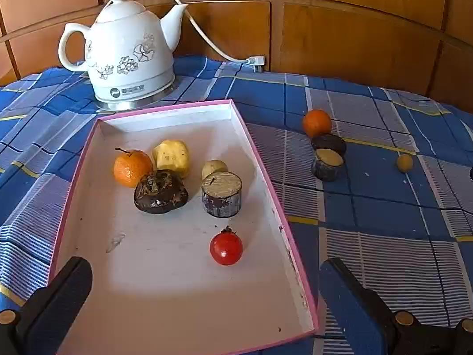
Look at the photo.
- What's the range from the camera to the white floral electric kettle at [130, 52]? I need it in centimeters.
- 37 cm
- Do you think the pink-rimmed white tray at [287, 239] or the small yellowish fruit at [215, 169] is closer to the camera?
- the pink-rimmed white tray
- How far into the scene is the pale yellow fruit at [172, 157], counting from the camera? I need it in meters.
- 0.28 m
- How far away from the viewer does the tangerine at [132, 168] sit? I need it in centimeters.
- 26 cm
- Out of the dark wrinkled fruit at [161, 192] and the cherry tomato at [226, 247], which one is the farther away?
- the dark wrinkled fruit
